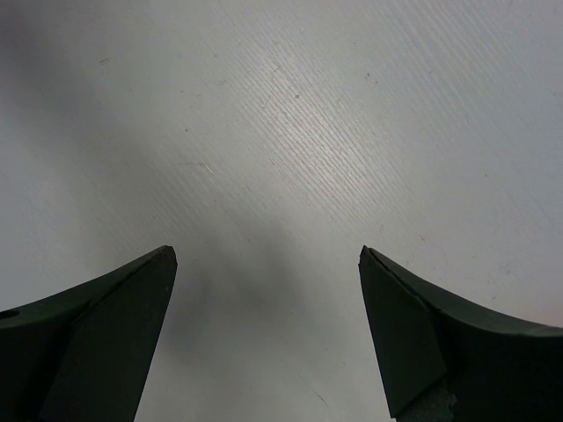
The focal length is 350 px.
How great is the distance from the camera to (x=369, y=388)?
275 mm

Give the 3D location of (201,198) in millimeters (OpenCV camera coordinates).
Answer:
(-59, -13, 254)

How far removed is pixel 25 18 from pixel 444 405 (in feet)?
1.053

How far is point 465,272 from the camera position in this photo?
268 mm

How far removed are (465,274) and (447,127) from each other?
0.376 ft

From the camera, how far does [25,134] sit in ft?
0.801

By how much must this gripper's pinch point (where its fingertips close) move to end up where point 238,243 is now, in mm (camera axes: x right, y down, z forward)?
(-26, 4, 109)

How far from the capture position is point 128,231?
254 mm

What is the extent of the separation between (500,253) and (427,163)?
9.3 cm

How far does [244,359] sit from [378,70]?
0.240 metres

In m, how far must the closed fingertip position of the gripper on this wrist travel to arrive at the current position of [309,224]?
0.114

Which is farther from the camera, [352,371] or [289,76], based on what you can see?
[352,371]

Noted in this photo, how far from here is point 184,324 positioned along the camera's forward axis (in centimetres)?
26.4

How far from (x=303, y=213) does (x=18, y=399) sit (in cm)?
20.8

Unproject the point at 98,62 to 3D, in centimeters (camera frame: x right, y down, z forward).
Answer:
(-13.0, -10.8, 24.1)

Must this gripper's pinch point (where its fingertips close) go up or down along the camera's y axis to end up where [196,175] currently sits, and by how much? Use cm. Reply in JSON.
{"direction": "up", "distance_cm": 4.6}

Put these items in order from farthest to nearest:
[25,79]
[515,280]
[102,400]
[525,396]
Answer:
1. [515,280]
2. [25,79]
3. [102,400]
4. [525,396]

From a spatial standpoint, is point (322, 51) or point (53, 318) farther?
point (322, 51)

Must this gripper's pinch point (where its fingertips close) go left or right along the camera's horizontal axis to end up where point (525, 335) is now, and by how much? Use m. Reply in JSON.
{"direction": "right", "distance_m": 0.042}

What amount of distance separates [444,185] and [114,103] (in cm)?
25.0

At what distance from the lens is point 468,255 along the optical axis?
26.7cm

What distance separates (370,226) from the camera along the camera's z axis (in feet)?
0.857

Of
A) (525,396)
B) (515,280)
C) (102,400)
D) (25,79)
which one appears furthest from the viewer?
(515,280)

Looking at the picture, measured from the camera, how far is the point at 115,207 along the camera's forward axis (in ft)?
0.827

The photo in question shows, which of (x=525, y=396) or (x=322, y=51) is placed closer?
(x=525, y=396)

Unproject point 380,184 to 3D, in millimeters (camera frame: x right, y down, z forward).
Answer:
(74, -24, 258)

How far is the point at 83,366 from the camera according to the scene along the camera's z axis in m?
0.081
